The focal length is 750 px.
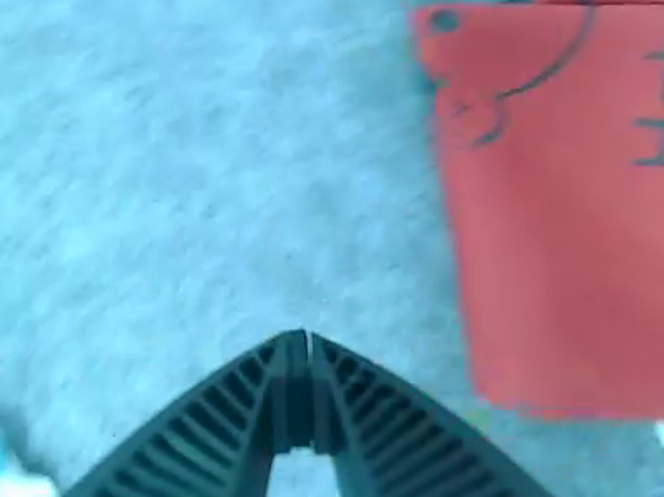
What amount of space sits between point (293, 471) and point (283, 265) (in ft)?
0.252

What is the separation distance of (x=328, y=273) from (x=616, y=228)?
0.343 ft

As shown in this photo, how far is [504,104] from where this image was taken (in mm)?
265

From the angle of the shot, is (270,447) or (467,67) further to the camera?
(467,67)

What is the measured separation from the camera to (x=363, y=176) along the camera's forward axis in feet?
0.935

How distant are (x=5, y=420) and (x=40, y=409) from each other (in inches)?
0.55

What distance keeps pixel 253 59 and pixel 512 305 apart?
0.134m

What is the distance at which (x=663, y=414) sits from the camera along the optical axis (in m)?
0.261

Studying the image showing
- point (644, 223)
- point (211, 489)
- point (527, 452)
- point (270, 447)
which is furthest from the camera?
point (527, 452)

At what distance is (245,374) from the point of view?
4.84 inches

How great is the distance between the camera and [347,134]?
286mm

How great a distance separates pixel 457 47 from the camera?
26.8cm

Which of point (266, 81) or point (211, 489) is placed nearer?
point (211, 489)

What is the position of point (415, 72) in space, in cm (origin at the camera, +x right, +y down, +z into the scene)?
(3.2, -6.7, 28.4)

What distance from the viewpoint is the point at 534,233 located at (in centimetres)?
26.3

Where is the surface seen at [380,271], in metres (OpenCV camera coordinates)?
(0.018, 0.009, 0.284)

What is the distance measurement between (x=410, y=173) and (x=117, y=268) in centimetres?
11.7

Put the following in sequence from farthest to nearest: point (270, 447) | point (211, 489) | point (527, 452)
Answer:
point (527, 452), point (270, 447), point (211, 489)

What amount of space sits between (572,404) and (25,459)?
0.665 ft

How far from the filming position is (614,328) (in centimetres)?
26.0

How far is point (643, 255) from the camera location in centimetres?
25.8

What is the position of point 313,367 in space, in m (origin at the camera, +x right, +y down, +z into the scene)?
(-0.003, 0.019, 0.123)

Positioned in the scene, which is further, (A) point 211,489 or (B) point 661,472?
(B) point 661,472
